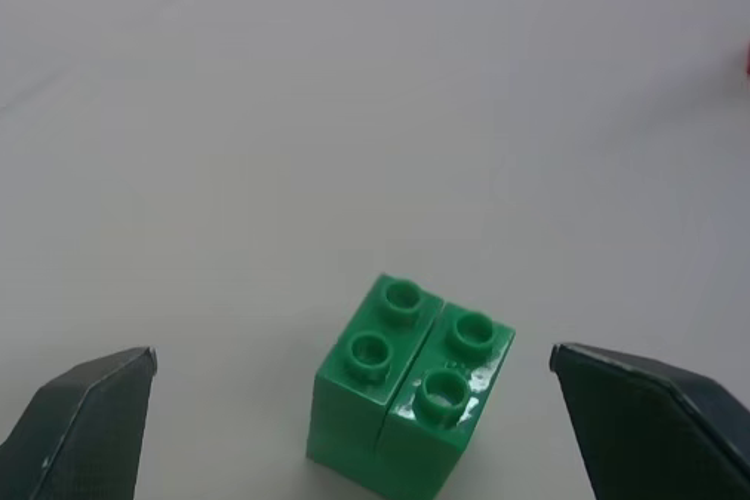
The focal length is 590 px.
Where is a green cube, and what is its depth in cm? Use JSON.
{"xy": [403, 383], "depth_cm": 11.9}
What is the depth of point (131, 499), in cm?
8.5
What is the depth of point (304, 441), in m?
0.141
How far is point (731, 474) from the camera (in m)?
0.061
